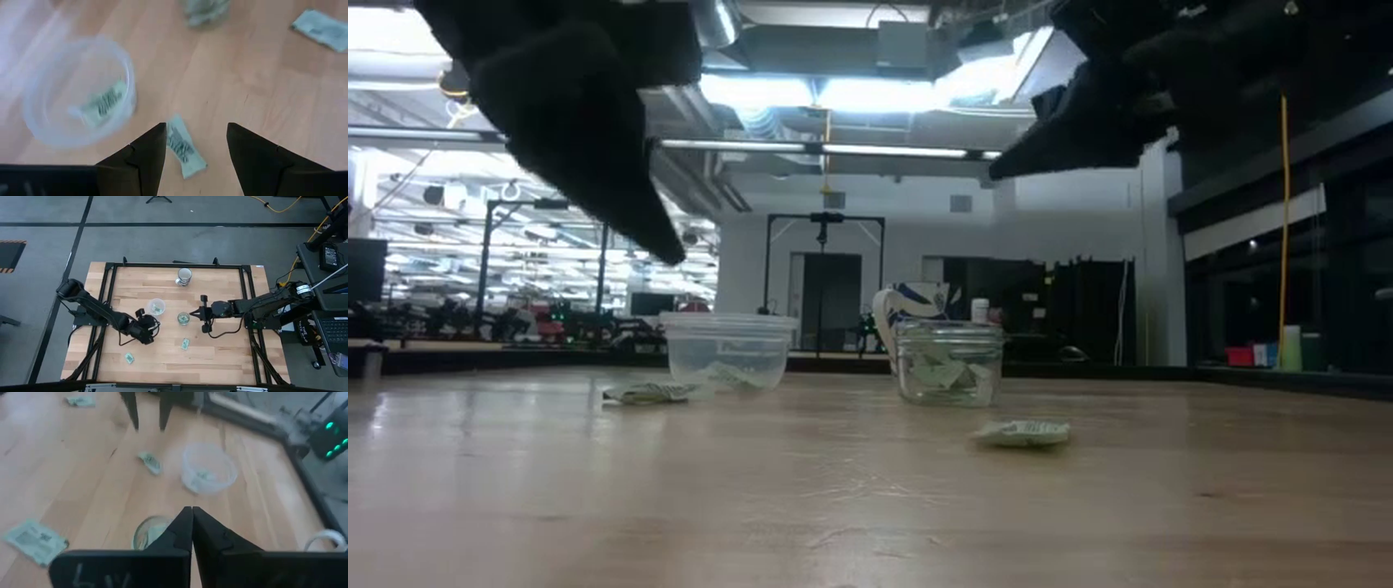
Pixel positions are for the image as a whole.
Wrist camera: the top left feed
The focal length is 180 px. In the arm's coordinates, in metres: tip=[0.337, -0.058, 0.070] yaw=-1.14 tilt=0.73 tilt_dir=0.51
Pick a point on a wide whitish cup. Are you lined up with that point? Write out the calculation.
Wide whitish cup: at (77, 93)
Where the gripper would land if lowered straight down: (191, 146)
Error right in the picture: about -0.137 m
Error up in the picture: about 0.064 m
Picture right, in the arm's axes = (cos(yaw), sin(yaw)) = (cos(-1.14), sin(-1.14)) = (0.418, -0.909)
Picture up, in the arm's axes = (-sin(yaw), cos(yaw)) = (0.909, 0.418)
Move = error right * picture right + error up * picture up = -0.137 * (0.418, -0.909) + 0.064 * (0.909, 0.418) = (0.001, 0.151) m
Target = tip + move = (0.337, -0.058) + (0.001, 0.151) = (0.338, 0.093) m
Length of the move = sqrt(0.001^2 + 0.151^2) = 0.151 m
Lined up (within 0.02 m)? 0.151 >= 0.02, so no
